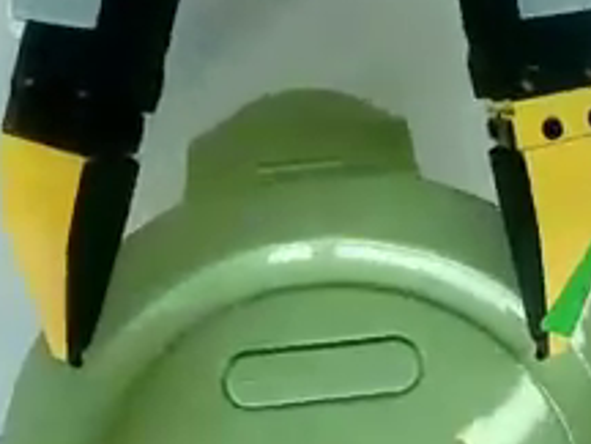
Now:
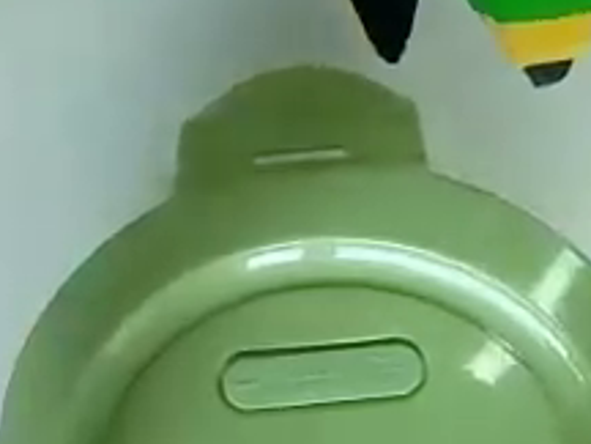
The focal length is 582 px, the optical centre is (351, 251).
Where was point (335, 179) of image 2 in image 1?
[333, 186]
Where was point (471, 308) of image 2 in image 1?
[466, 306]
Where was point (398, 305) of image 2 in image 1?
[395, 304]
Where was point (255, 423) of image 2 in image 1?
[256, 420]
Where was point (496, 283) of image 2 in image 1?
[490, 282]
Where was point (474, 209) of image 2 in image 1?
[465, 213]
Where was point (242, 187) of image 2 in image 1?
[245, 195]
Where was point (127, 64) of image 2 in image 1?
hidden
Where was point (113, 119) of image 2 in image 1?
hidden
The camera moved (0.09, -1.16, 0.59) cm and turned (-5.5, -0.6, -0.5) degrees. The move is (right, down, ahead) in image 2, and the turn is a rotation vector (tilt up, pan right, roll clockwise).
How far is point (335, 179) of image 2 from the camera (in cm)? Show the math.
Match in image 1: (333, 186)
Lens distortion: small
Corrected for the turn = (333, 186) rotated by (5.5, 0.6, 0.5) degrees = (340, 129)
Parallax in y = 129 - 179 = -50 px
Pixels from centre = 129 - 251 = -122 px
Depth = (focal length · move down - pixels from centre · move ahead) / parallax = (582 · (-1.16) - (-122) · 0.59) / (-50) = (-675.12 - (-71.98)) / (-50) = -603.14 / (-50) = 12.1 cm
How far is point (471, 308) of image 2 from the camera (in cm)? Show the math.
Match in image 1: (466, 306)
Lens distortion: small
Corrected for the turn = (466, 306) rotated by (5.5, 0.6, 0.5) degrees = (472, 251)
Parallax in y = 251 - 308 = -57 px
Pixels from centre = 251 - 251 = 0 px
Depth = (focal length · move down - pixels from centre · move ahead) / parallax = (582 · (-1.16) - 0 · 0.59) / (-57) = (-675.12 - 0) / (-57) = -675.12 / (-57) = 11.8 cm
